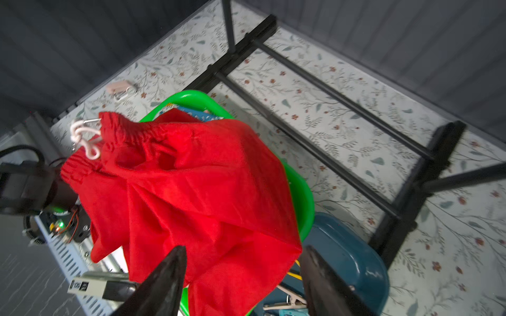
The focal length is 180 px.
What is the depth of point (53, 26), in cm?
45.0
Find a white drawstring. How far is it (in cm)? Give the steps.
Location: (78, 128)
Endpoints: (84, 120), (87, 157)
Apparent span = sqrt((87 - 84)^2 + (157 - 120)^2) = 37 px
True span ≈ 4.6 cm
Depth = focal length * true span / apparent span = 180 * 4.6 / 37 = 22.4 cm
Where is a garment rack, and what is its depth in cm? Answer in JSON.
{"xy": [422, 183], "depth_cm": 35.5}
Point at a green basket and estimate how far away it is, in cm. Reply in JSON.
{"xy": [192, 99], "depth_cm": 39.6}
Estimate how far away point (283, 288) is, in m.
0.331
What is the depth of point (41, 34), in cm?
44.2
